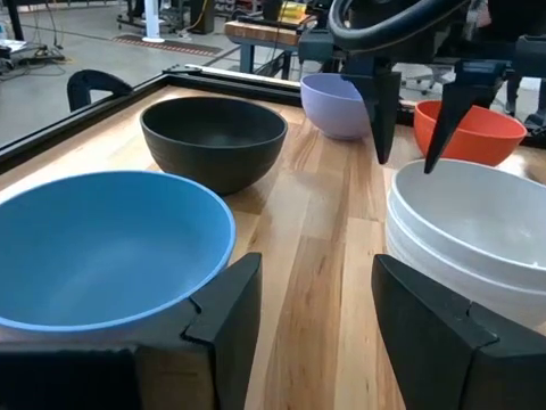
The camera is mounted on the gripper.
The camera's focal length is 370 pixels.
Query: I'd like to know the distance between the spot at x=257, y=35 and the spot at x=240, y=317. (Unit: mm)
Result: 1626
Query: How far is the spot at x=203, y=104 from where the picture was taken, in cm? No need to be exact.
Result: 44
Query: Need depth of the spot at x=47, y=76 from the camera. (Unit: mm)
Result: 3443
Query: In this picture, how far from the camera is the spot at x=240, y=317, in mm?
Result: 75
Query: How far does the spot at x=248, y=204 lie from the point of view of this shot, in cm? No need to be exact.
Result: 39
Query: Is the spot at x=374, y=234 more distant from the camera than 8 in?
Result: Yes.
